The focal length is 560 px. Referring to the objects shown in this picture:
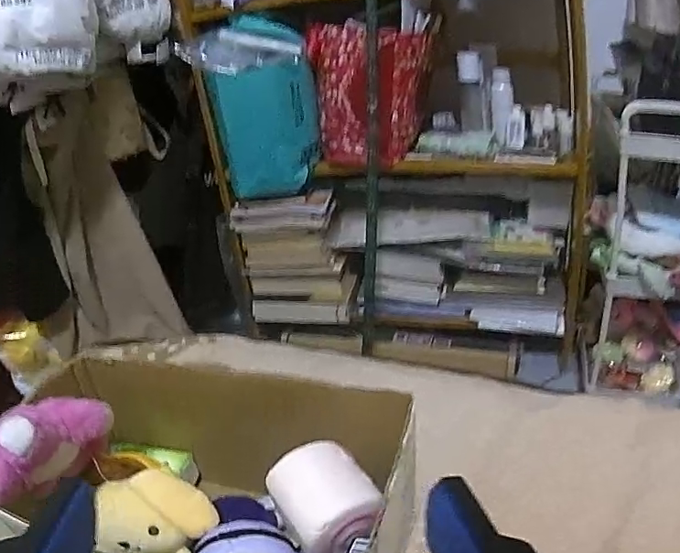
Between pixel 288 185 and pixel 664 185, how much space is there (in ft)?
2.43

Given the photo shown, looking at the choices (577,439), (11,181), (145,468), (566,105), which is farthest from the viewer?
(566,105)

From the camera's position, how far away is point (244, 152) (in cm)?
100.4

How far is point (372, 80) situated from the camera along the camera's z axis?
0.89 meters

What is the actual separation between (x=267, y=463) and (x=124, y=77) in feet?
3.02

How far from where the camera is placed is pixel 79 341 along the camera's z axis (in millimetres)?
1122

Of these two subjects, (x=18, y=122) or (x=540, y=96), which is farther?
(x=540, y=96)

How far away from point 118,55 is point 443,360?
877mm

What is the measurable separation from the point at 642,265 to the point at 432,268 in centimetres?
42.0

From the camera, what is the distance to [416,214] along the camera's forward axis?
1.09 m

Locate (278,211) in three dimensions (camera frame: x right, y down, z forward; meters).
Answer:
(-0.115, -0.125, 1.069)

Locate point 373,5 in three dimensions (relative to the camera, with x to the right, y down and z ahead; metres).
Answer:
(0.066, -0.440, 0.843)

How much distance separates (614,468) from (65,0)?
2.841ft

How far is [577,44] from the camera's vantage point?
2.660ft

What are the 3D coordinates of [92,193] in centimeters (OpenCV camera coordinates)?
(-47.9, -17.2, 102.8)

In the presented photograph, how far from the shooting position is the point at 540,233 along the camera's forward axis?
3.487 feet

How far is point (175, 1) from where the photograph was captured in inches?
35.74

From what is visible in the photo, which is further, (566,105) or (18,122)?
(566,105)

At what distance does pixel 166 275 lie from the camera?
1.19m

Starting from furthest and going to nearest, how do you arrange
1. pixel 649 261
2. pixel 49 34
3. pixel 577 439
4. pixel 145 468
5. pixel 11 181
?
1. pixel 11 181
2. pixel 649 261
3. pixel 49 34
4. pixel 577 439
5. pixel 145 468

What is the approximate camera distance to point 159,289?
113.0 centimetres

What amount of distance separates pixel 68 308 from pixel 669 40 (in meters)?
1.21

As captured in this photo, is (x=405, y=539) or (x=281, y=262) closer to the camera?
(x=405, y=539)
